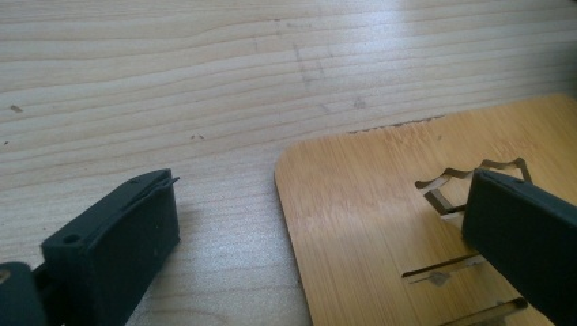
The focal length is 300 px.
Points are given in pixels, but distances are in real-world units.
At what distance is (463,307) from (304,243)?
50 millimetres

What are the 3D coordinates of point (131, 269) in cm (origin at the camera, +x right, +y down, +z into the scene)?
(-3.4, 2.3, 6.3)

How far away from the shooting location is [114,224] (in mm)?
57

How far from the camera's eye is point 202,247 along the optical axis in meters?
0.10

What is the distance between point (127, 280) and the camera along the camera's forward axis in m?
0.06

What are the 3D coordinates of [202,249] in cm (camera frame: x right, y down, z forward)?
(-2.8, 2.8, 9.6)

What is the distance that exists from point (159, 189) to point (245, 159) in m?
0.04

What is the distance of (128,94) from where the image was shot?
122mm

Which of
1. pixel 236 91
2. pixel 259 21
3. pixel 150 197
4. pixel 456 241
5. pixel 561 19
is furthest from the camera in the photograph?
pixel 561 19

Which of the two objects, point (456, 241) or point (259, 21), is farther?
point (259, 21)

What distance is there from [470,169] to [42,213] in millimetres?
150

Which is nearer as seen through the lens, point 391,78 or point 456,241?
point 456,241

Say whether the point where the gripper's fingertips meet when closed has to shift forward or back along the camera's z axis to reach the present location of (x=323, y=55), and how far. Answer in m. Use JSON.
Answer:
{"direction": "forward", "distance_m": 0.029}

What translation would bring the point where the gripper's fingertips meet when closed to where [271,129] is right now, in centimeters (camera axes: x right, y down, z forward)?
(-1.7, -2.1, 0.6)

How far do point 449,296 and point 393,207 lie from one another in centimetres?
3.1

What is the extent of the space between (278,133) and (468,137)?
75mm

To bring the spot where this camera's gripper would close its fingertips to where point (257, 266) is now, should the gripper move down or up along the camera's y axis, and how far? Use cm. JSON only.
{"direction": "down", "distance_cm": 2.6}

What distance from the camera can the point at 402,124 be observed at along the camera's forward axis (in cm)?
11.7

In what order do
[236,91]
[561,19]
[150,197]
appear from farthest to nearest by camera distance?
[561,19], [236,91], [150,197]

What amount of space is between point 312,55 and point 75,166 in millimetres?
109

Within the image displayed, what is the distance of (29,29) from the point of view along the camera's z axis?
0.13 metres

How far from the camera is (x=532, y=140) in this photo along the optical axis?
118 mm

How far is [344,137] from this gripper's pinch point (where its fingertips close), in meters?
0.02

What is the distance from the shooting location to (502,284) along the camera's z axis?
3.56 inches

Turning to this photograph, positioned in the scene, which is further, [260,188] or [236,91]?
[236,91]

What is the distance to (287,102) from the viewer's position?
12.7 cm

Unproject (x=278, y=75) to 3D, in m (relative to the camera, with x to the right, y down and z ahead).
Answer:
(-0.005, -0.040, 0.134)
